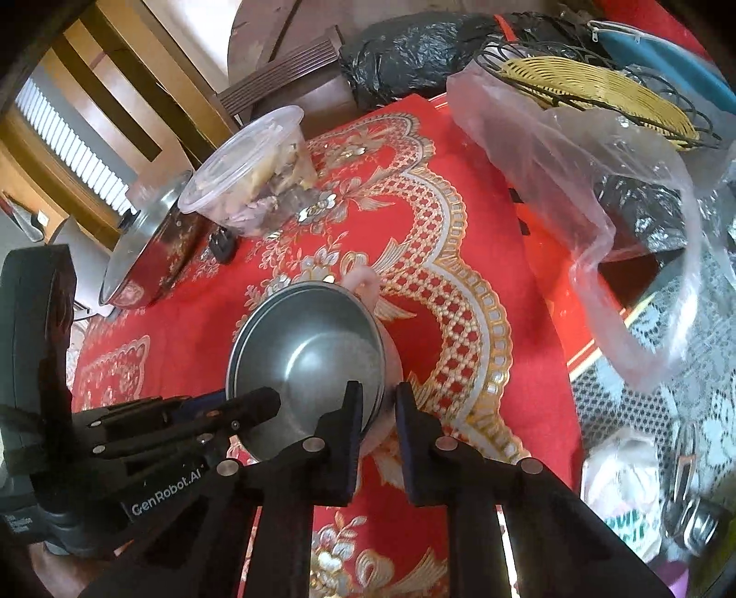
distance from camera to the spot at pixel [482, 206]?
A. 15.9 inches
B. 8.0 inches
B
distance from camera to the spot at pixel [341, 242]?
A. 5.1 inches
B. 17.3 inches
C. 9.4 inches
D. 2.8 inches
C
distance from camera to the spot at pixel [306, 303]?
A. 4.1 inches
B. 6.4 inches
B
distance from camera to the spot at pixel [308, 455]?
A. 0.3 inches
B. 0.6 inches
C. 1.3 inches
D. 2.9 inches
D
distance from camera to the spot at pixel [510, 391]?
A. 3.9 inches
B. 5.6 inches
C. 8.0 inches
B
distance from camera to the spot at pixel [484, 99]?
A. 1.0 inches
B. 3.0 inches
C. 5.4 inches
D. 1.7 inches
C
